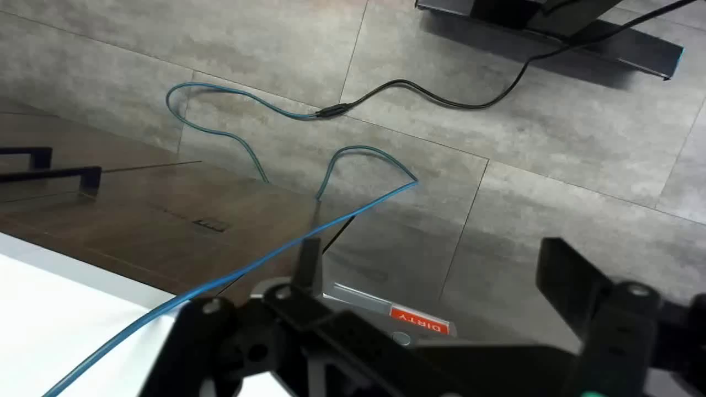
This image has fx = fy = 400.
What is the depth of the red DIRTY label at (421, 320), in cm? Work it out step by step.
Physical size: about 7.8 cm
Opposite edges: (390, 310), (448, 329)
Size in pixels = sqrt((448 - 390)^2 + (329 - 310)^2) = 61 px
Distance = focal length * physical size / size in pixels = 400 * 7.8 / 61 = 51.1 cm
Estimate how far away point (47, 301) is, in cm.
39.2
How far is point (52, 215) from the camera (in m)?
0.542
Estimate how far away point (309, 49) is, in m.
1.155
